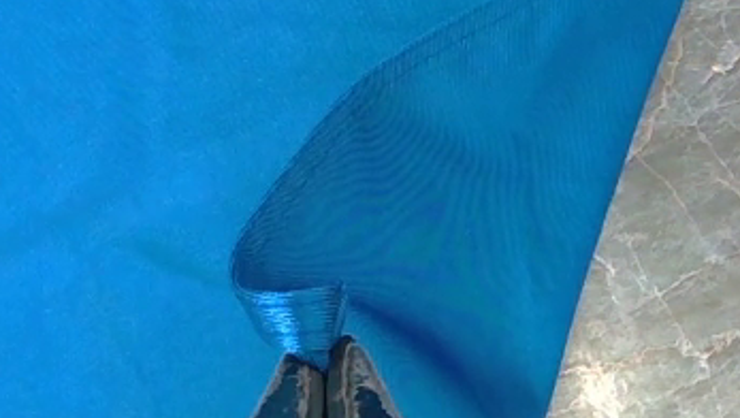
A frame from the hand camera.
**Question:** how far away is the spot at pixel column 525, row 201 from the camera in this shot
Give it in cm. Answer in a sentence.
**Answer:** The distance from the camera to the spot at pixel column 525, row 201 is 28 centimeters.

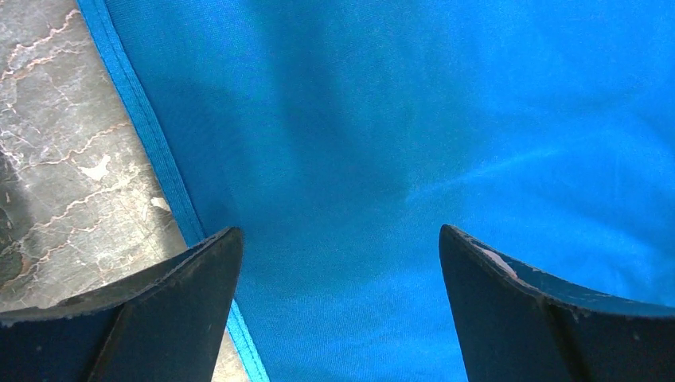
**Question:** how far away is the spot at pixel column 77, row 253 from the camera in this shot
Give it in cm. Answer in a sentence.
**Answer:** The distance from the camera to the spot at pixel column 77, row 253 is 14 centimeters.

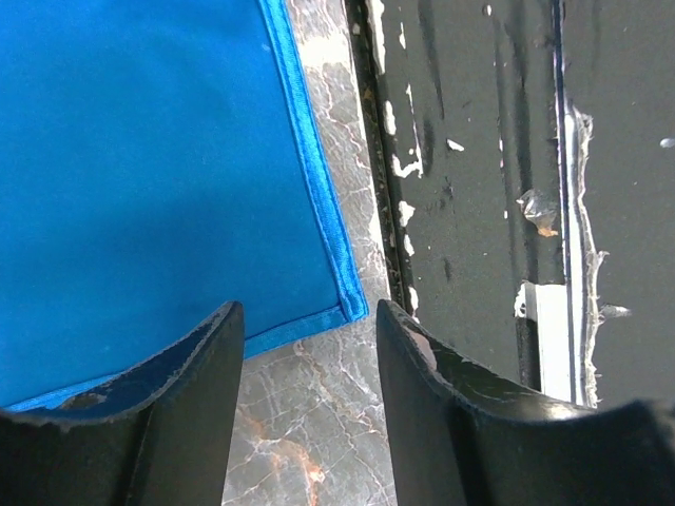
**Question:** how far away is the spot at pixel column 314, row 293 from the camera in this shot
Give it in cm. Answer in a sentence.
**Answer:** The distance from the camera to the spot at pixel column 314, row 293 is 17 centimeters.

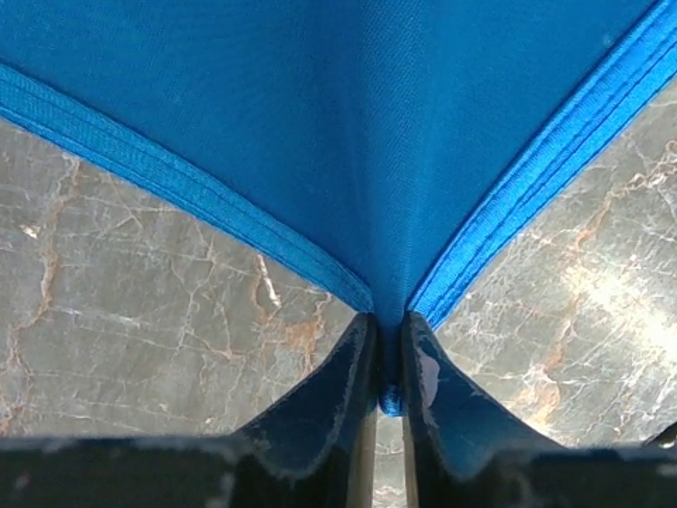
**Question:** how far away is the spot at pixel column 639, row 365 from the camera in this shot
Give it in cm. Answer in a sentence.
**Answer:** The distance from the camera to the spot at pixel column 639, row 365 is 19 centimeters.

